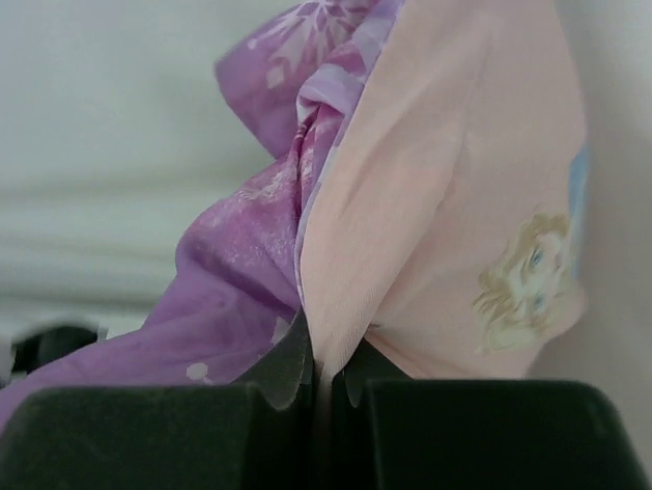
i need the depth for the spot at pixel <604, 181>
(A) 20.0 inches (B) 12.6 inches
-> B
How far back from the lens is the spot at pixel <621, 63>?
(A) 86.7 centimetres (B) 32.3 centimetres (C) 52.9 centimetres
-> B
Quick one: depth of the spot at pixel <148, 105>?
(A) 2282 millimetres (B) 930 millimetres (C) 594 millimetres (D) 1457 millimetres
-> C
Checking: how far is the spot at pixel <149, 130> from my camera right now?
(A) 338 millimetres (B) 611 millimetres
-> B
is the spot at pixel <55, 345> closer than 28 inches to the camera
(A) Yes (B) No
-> A
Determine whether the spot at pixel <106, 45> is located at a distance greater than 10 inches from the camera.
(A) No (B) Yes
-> B
